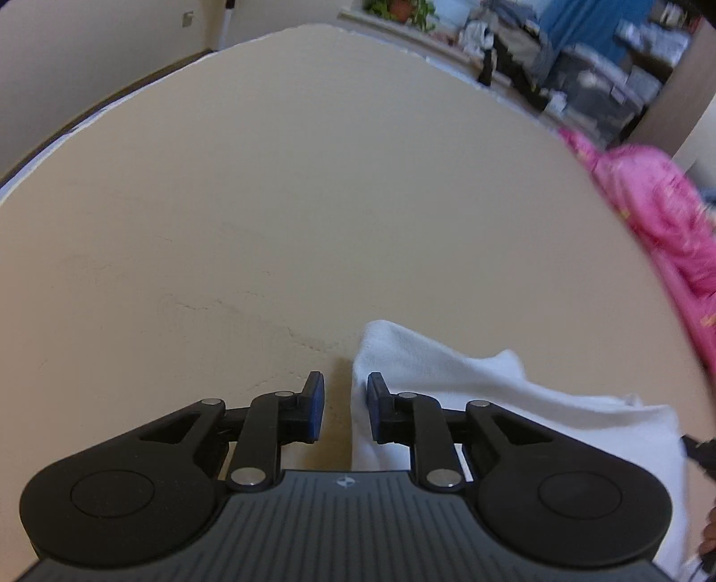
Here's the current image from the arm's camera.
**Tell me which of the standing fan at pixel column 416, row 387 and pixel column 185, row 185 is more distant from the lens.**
Not in frame

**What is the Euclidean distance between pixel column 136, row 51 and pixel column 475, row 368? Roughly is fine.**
Around 1.75 m

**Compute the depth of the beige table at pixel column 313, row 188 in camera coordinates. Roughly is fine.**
Around 0.29 m

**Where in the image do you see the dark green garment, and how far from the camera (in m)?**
No dark green garment in this image

